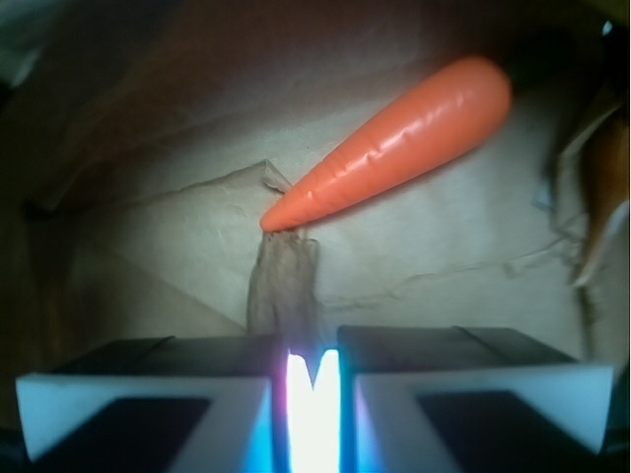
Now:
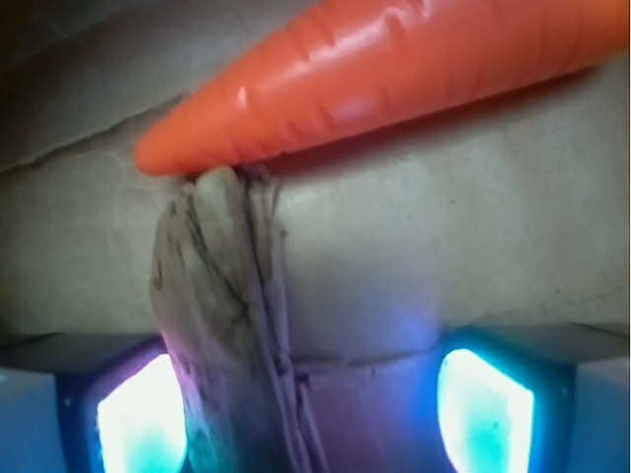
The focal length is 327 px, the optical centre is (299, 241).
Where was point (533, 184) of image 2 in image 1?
[441, 210]
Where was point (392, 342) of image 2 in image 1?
[366, 287]
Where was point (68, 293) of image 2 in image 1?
[195, 261]
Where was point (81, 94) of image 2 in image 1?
[203, 153]
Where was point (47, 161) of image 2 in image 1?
[182, 188]
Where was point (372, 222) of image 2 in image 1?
[357, 227]
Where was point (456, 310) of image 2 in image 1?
[398, 272]
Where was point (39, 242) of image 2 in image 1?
[177, 233]
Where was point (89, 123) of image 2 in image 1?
[208, 169]
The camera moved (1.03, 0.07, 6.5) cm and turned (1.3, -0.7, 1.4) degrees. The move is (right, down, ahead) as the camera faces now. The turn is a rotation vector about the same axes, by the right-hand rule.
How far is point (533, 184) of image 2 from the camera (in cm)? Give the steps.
In image 1: (441, 210)
Lens distortion: too large to triangulate
Depth: about 6.4 cm
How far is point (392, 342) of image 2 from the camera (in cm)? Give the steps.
In image 1: (366, 287)
Lens distortion: small
Without the rotation = (366, 287) rotated by (-1.3, 0.7, -1.4) degrees = (372, 293)
Shift in y = 293 - 342 = -49 px
Pixels from centre = 293 - 241 = 52 px
Depth = (focal length * move down - pixels from centre * move ahead) / shift = (327 * 0.07 - 52 * 6.5) / (-49) = (22.89 - 338) / (-49) = -315.11 / (-49) = 6.4 cm
